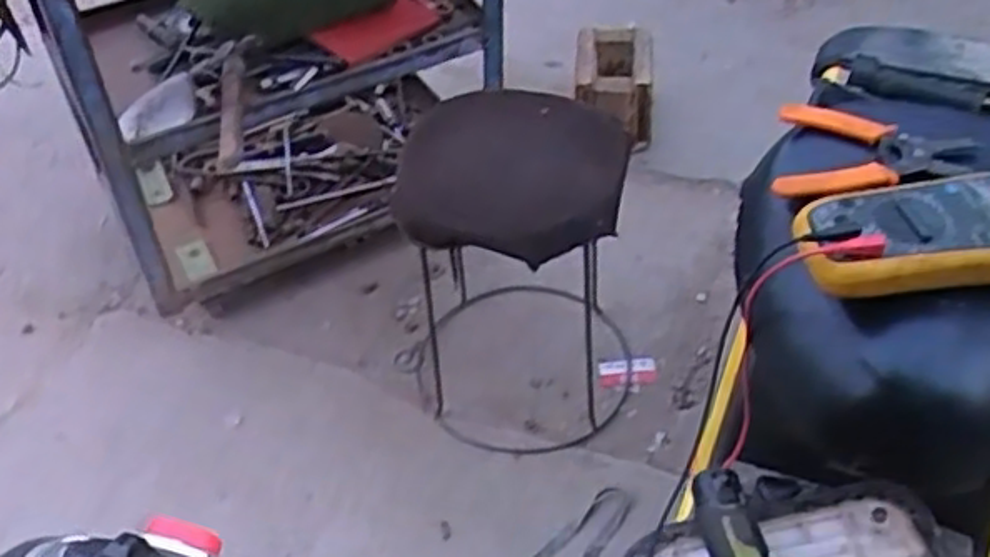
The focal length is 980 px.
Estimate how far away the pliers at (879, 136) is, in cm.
76.1
